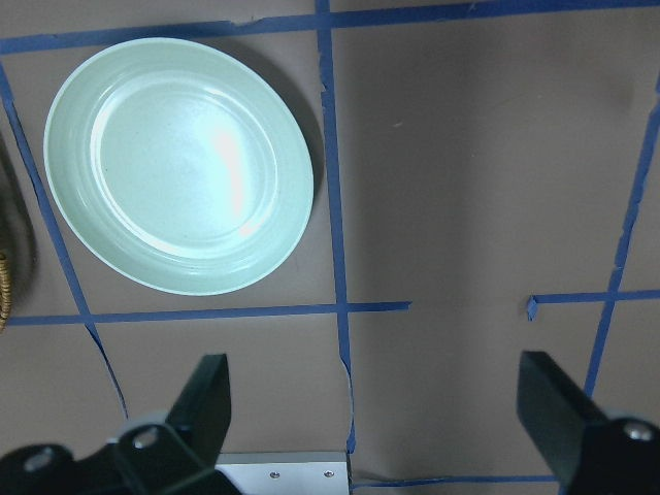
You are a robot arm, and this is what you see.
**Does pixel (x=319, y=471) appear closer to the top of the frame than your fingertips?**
no

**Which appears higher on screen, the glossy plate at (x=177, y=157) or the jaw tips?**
the glossy plate at (x=177, y=157)

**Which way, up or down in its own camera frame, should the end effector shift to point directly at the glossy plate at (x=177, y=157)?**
up

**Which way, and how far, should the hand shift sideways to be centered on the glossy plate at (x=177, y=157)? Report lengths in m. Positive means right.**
-0.137

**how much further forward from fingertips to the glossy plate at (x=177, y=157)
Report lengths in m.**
0.219

